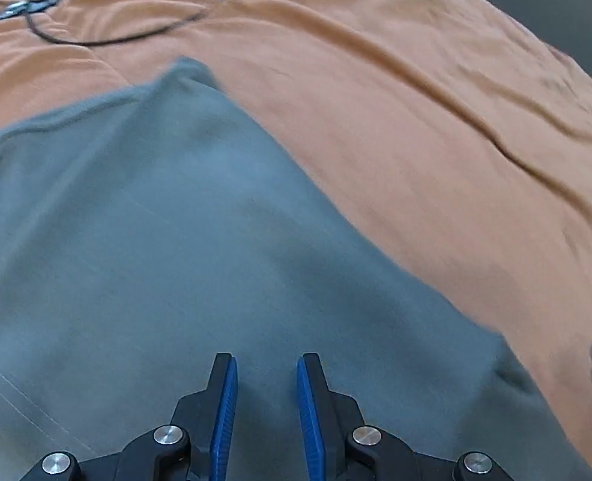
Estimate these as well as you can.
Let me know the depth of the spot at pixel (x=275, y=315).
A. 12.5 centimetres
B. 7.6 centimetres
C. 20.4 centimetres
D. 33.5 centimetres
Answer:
A
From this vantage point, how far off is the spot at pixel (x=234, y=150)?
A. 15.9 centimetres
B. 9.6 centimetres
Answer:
A
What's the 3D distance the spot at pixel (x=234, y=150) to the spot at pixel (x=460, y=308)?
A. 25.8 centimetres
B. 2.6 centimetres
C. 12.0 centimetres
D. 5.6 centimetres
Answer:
C
